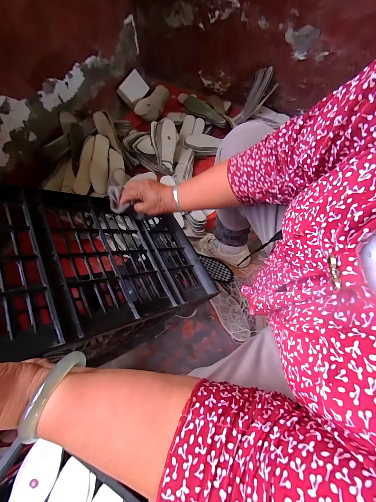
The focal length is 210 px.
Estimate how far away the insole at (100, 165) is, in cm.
81.6
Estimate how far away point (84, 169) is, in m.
0.79
